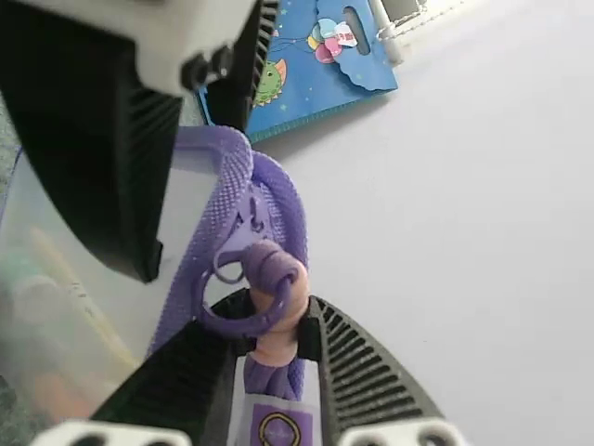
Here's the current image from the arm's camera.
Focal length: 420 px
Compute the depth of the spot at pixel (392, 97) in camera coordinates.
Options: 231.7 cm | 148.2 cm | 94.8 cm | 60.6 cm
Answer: 60.6 cm
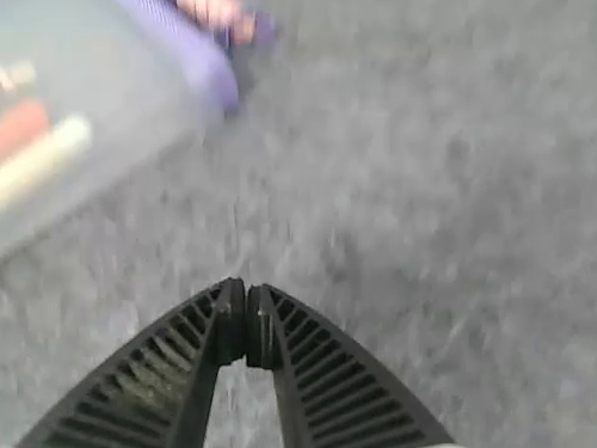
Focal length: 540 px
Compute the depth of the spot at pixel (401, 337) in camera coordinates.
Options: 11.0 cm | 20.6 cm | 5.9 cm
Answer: 20.6 cm
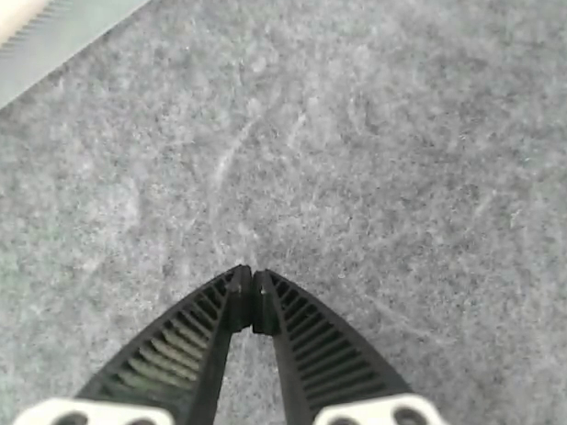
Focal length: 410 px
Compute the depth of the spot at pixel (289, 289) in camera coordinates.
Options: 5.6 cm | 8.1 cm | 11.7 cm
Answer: 11.7 cm
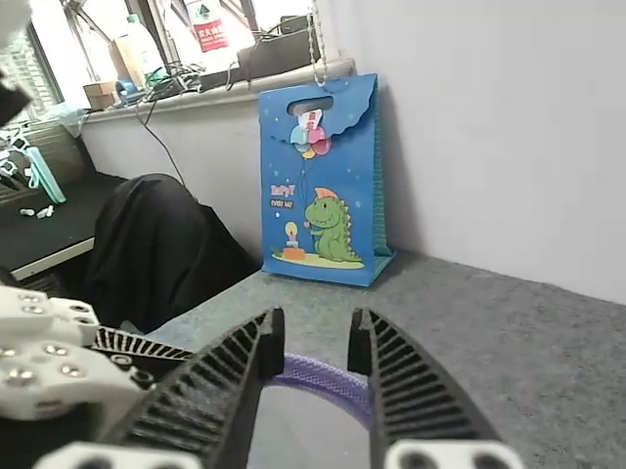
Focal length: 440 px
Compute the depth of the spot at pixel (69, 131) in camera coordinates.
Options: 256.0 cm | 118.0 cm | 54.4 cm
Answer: 256.0 cm
